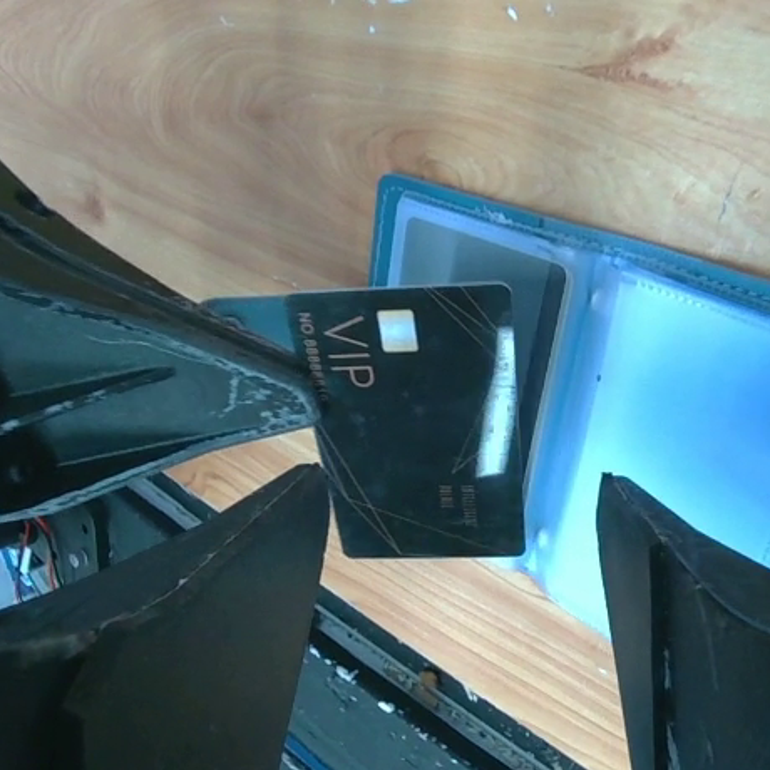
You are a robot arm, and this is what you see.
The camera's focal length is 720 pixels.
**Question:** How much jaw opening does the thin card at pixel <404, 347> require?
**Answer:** ~5.1 cm.

